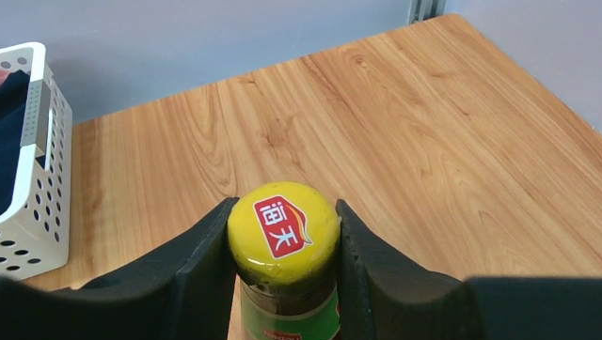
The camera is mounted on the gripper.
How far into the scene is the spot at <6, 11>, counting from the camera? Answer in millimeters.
368 mm
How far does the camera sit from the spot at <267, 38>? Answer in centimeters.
49.2 cm
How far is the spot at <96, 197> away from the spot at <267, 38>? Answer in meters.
0.269 m
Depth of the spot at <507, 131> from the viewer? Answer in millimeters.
376 mm
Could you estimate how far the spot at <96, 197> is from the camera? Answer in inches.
14.3 in
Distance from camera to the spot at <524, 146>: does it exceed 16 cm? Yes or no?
yes
